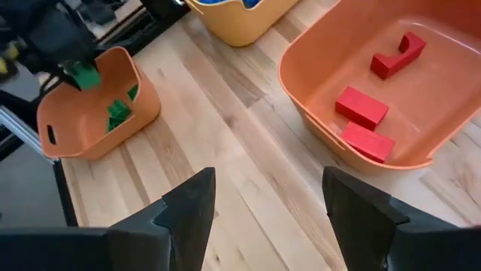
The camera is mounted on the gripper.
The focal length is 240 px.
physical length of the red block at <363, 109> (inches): 2.4
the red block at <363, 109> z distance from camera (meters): 0.318
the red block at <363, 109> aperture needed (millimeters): 37
